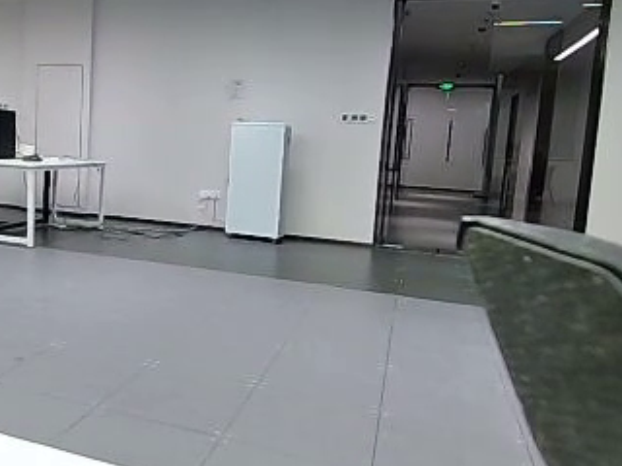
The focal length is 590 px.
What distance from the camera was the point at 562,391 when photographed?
81 mm

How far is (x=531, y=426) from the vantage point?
0.298 feet

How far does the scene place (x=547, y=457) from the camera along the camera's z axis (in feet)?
0.295

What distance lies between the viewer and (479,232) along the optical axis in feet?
0.316

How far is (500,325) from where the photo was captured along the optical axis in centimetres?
9.3
